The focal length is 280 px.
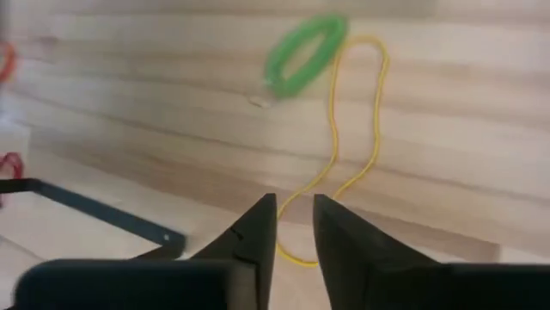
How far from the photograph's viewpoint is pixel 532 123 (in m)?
0.142

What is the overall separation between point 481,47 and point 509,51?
0.041ft

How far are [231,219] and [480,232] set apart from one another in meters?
0.156

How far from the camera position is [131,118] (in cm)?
24.5

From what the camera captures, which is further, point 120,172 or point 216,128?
point 120,172

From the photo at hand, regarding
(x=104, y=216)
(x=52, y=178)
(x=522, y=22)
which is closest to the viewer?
(x=522, y=22)

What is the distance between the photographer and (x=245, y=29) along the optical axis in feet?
0.662

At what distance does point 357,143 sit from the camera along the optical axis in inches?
6.85

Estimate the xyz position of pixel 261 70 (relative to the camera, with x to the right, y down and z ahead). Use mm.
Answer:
(-8, -61, 198)

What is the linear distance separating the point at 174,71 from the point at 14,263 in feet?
0.997

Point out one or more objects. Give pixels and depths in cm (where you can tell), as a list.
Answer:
- thin yellow rubber band (377, 96)
- wooden table (447, 129): 15.6 cm

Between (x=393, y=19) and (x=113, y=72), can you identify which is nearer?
(x=393, y=19)

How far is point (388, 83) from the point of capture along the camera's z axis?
0.167 m

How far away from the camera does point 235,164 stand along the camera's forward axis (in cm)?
20.7

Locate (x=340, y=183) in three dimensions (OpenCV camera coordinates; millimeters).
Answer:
(44, 17, 178)

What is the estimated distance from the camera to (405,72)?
163mm

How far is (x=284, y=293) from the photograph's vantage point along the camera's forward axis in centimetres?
19.4

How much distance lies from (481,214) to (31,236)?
41.4cm
